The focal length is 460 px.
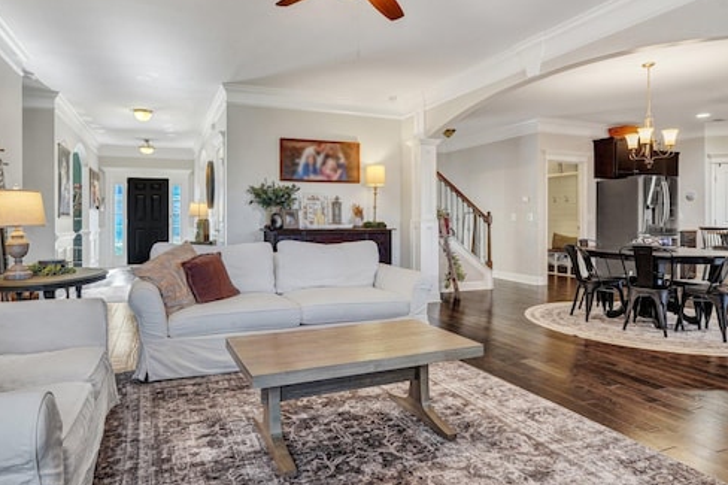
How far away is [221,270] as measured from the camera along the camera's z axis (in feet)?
12.4

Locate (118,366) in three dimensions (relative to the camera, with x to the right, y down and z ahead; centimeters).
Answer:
(-191, 95, 358)

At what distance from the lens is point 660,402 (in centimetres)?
299

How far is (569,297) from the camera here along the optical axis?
663 cm

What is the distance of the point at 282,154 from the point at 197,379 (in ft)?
10.9

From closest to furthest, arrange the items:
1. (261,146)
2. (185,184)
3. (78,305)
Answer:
(78,305)
(261,146)
(185,184)

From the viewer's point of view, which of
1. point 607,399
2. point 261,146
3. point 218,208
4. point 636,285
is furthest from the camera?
point 218,208

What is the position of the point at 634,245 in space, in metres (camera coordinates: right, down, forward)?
(2.82, 0.02, 4.94)

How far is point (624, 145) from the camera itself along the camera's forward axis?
8.00 m

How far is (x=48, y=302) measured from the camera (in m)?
2.44

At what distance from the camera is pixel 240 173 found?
567 centimetres

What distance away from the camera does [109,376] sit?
2.59 meters

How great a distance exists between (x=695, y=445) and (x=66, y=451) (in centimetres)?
282

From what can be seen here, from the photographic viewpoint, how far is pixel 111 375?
2.63 meters

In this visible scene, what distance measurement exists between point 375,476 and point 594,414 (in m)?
1.46

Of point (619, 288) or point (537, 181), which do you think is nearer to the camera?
point (619, 288)

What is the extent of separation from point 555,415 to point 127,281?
7.75m

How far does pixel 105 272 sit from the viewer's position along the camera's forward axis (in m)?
3.41

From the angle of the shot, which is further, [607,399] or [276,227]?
[276,227]

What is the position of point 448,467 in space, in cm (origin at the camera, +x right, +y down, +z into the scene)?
(38, 102, 219)

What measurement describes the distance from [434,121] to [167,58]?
3222mm

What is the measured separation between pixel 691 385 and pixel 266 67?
4.64 meters

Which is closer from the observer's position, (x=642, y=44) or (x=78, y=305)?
(x=78, y=305)
